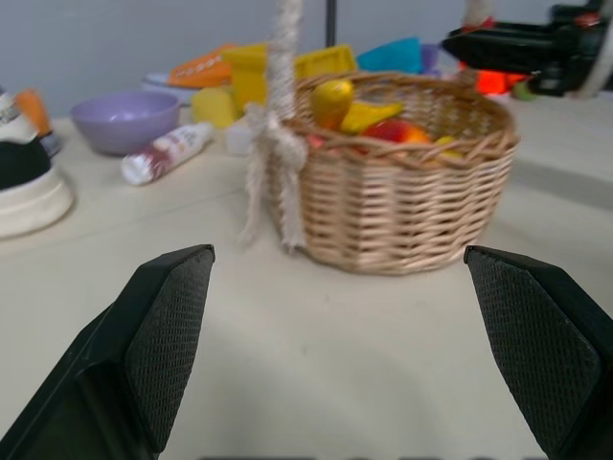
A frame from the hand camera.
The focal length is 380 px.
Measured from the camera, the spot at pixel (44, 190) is 12.9 inches away.
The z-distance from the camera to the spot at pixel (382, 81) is 14.5 inches.
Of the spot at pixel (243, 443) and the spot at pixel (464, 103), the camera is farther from the spot at pixel (464, 103).
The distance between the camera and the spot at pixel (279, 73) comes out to 9.3 inches.
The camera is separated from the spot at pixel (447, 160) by 8.9 inches.
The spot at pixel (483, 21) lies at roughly 11.4 inches from the camera.
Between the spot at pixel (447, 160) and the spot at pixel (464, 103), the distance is 5.7 inches.
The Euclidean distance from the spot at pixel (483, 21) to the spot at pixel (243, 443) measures 13.1 inches.
